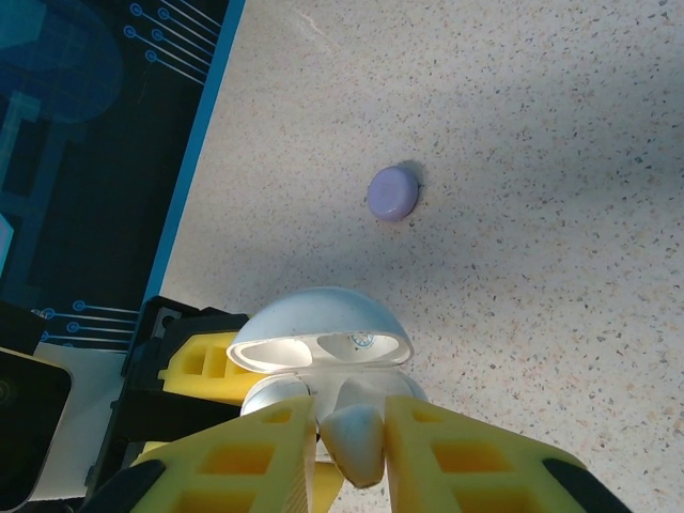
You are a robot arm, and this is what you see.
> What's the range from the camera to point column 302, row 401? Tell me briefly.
8.5 centimeters.
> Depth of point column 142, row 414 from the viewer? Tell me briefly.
Its depth is about 15.1 centimeters.
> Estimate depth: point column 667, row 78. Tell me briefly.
25.6 centimeters, roughly.
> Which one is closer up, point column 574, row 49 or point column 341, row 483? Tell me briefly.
Point column 341, row 483.
